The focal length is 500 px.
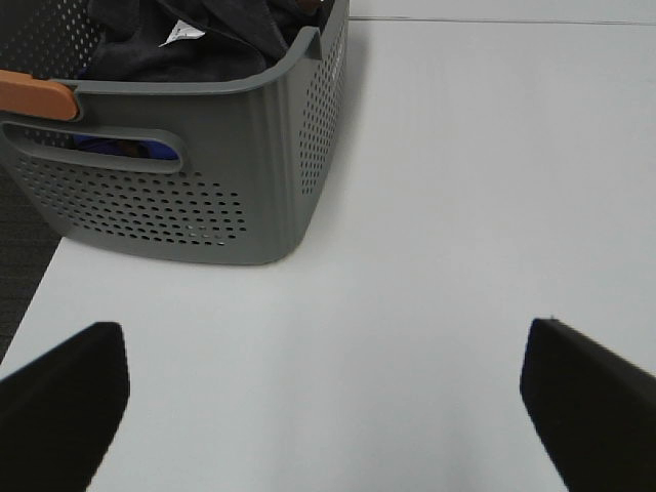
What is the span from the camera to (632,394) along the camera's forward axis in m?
0.085

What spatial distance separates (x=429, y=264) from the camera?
16.92 inches

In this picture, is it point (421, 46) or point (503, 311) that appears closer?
point (503, 311)

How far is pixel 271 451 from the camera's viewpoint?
33.9 centimetres

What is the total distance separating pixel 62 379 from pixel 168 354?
0.308m

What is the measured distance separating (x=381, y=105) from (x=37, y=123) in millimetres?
358

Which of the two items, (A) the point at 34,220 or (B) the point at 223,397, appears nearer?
(B) the point at 223,397

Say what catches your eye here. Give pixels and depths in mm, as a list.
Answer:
- grey perforated basket (206, 196): 354 mm
- small white label (182, 31): 453 mm

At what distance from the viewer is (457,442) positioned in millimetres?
340

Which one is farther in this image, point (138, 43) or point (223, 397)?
point (138, 43)

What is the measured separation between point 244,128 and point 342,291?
170mm

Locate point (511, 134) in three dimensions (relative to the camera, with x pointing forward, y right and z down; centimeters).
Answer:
(53.2, 19.4, -9.3)

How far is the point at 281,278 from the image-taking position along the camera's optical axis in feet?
1.390

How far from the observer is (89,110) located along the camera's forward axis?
0.296 m

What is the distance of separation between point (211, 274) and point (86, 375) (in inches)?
13.04

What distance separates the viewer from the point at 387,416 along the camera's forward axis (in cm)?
35.2

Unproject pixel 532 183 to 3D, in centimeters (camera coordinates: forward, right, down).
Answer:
(48.7, 19.7, -3.8)

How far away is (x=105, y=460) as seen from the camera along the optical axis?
13.25 inches
